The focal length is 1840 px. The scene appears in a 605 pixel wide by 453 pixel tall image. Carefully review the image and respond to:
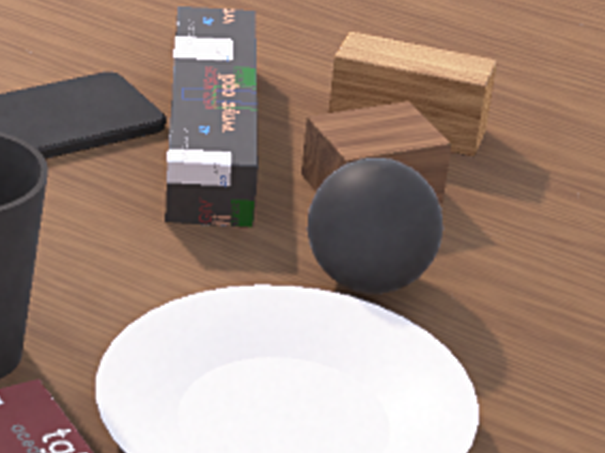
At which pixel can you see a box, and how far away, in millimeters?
(212, 118), 979 millimeters

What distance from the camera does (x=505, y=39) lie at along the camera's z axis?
46.41 inches

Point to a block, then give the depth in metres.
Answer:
[415,82], 1.031 metres

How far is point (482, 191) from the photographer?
1013mm

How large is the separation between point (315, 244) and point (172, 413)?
0.129m

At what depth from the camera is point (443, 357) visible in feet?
2.763

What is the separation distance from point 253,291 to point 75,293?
0.090m

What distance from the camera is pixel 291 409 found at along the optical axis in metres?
0.824

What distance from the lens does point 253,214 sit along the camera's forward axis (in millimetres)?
956

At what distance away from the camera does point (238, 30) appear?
1.071 meters

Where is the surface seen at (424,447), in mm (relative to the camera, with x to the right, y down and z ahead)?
(53, 96, 796)

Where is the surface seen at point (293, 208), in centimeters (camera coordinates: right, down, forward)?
(-0.5, -1.0, 98.1)

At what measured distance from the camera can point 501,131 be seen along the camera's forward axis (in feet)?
3.523

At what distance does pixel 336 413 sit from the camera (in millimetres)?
824
